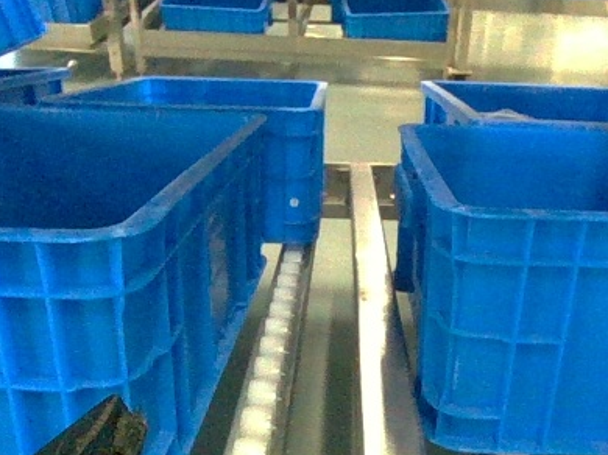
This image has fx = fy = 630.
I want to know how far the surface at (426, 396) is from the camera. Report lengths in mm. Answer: 386 mm.
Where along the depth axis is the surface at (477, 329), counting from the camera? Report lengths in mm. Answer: 349 mm.
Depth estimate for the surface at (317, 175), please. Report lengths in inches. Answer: 30.2 in.
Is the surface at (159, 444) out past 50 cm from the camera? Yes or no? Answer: No.
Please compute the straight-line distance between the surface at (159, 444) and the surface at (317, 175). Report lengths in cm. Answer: 47.5 cm.
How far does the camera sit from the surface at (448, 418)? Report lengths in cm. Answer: 37.5 cm.
